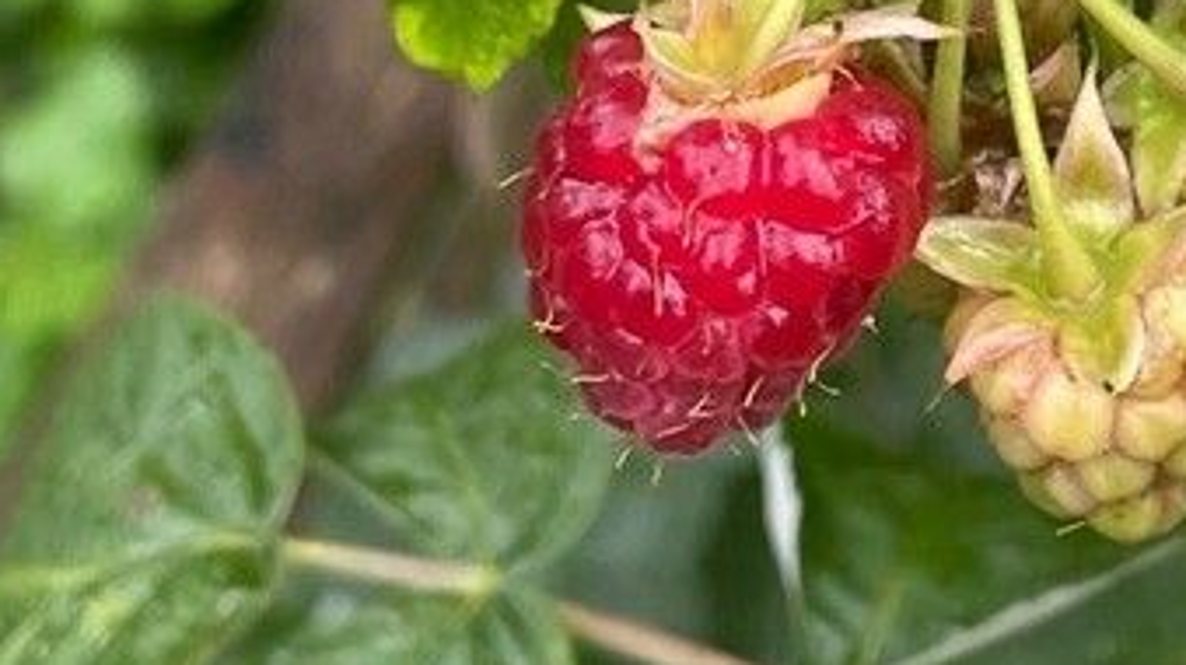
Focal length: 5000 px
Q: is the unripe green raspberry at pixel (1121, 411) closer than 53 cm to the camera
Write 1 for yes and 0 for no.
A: 1
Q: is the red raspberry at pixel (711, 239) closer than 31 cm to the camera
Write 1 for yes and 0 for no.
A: 1
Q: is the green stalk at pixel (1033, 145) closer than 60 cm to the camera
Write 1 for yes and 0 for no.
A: 1
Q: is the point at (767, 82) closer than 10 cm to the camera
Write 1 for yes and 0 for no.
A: 0
